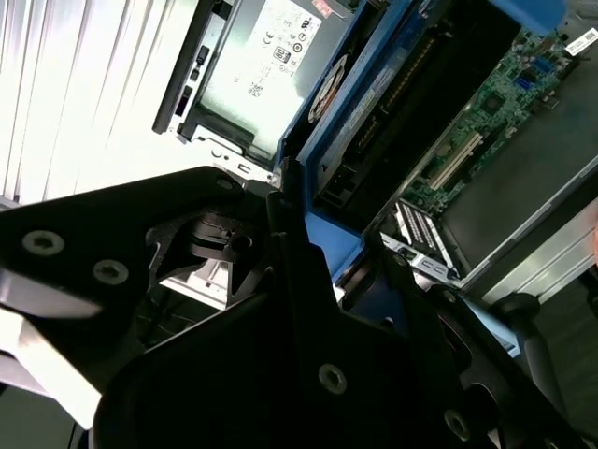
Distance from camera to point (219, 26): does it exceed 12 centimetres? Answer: yep
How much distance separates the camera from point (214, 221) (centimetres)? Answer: 10.4
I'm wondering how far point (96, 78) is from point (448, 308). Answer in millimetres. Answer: 496
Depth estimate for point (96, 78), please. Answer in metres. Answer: 0.455
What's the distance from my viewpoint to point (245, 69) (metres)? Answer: 0.292
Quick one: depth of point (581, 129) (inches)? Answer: 13.6
